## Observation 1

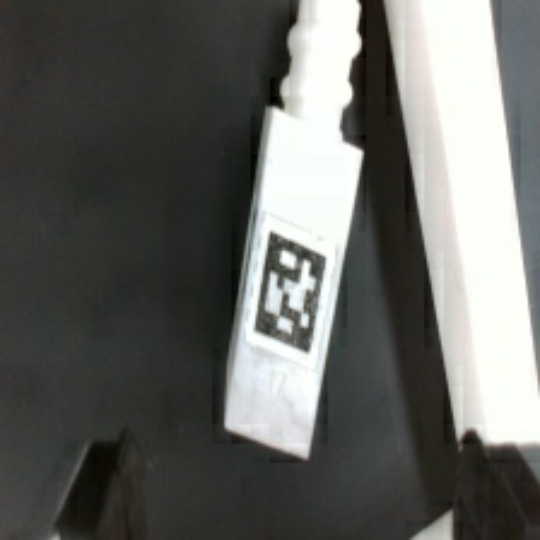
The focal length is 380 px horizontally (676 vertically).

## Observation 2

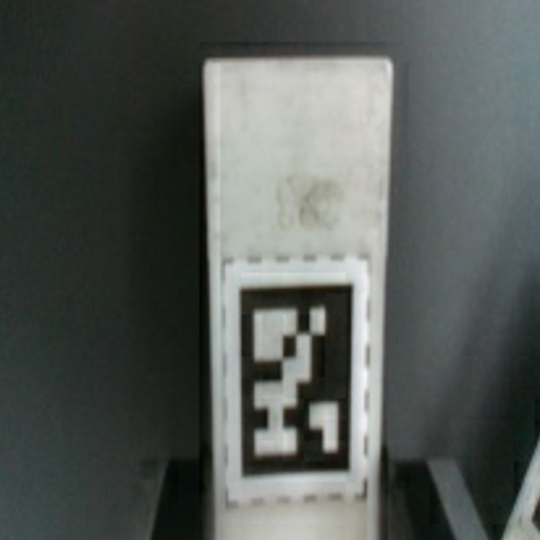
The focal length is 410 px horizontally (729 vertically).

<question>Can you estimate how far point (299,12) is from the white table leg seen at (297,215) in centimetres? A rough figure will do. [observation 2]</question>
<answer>4</answer>
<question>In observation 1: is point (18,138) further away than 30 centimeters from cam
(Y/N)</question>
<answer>N.</answer>
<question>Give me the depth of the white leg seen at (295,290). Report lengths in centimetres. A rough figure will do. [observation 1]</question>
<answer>13</answer>
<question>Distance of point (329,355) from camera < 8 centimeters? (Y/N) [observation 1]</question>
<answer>N.</answer>
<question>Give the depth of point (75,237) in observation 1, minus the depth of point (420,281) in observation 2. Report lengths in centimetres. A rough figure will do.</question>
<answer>4</answer>
